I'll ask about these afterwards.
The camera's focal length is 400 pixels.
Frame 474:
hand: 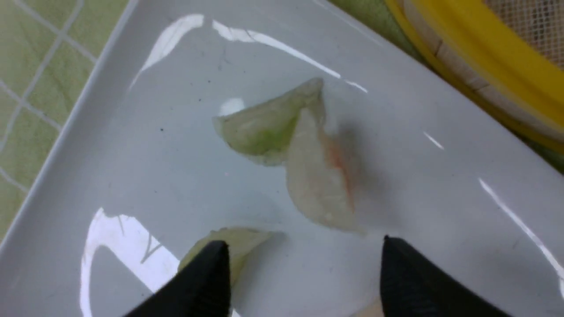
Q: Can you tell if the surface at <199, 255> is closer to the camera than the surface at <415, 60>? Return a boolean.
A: true
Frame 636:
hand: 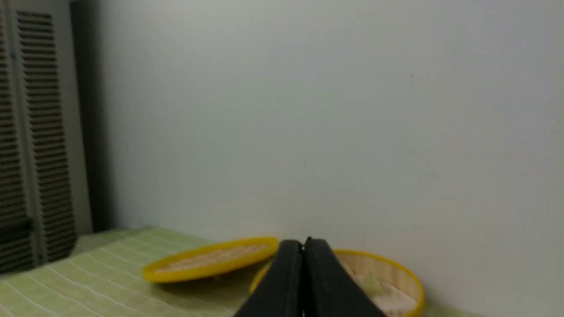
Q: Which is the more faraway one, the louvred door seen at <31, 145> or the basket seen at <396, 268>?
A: louvred door
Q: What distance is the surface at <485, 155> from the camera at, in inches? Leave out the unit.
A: 22.7
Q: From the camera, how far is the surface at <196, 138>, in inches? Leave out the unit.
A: 36.1
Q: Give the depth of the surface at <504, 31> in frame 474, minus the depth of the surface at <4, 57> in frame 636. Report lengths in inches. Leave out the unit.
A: -29.6
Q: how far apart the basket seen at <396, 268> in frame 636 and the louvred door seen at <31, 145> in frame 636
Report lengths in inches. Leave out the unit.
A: 32.8
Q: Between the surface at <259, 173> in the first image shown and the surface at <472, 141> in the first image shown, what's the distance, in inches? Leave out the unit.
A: 3.3
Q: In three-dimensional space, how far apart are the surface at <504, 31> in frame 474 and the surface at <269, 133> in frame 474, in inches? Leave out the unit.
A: 3.7
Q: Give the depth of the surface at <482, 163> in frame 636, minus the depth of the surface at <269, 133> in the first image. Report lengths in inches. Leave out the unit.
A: 16.6
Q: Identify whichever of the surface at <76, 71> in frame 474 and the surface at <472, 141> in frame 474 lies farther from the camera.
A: surface at <76, 71> in frame 474
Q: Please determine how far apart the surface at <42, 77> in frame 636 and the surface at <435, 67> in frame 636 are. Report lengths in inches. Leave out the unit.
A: 33.4
